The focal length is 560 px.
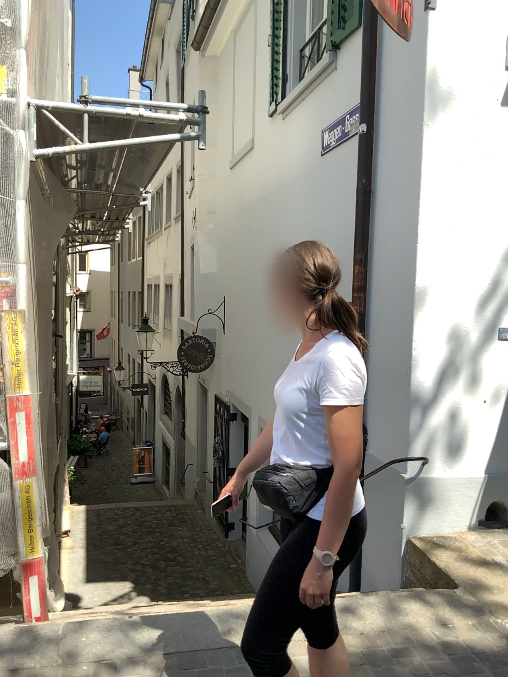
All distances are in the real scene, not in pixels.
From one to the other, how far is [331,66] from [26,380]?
3241mm

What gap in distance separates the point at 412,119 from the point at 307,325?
2308mm

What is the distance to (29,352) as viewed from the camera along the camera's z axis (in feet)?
11.0

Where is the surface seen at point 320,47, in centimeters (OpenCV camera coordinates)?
(52, -232, 452)

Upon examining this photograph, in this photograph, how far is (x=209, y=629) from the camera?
243 cm

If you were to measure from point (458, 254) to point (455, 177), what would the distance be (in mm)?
450

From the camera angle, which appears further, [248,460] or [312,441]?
[248,460]

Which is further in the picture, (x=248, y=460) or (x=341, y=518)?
(x=248, y=460)

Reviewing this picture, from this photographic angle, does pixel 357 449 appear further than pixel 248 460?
No

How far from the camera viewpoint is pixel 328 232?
444 centimetres

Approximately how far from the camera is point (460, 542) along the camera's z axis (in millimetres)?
3355

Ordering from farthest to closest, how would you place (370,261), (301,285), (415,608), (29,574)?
(370,261)
(29,574)
(415,608)
(301,285)

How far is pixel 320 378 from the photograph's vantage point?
1.48 metres

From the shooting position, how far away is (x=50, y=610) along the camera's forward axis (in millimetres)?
3422

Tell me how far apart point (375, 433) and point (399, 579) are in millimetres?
913

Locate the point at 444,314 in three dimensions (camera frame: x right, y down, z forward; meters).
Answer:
(1.14, -0.13, 3.39)

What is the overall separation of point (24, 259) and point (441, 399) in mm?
2646

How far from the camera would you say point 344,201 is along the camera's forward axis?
4.32 metres

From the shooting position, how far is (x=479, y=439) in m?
3.48

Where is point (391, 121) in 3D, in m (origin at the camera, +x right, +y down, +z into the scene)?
(0.87, -1.37, 3.60)

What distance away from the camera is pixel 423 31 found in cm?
325

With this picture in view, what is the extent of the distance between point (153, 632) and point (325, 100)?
154 inches

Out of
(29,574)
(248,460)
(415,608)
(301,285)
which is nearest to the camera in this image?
(301,285)
